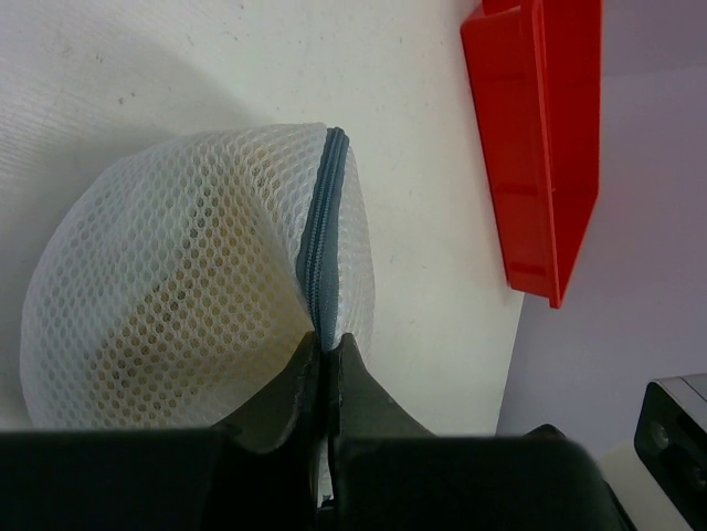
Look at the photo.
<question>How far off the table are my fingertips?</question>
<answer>12 centimeters.</answer>
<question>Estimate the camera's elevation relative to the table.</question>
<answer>21 centimeters.</answer>
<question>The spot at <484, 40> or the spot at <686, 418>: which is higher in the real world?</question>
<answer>The spot at <686, 418>.</answer>
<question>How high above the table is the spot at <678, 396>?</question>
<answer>22 centimeters.</answer>
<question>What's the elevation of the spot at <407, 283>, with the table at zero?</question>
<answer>0 centimeters.</answer>
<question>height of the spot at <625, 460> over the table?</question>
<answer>20 centimeters.</answer>
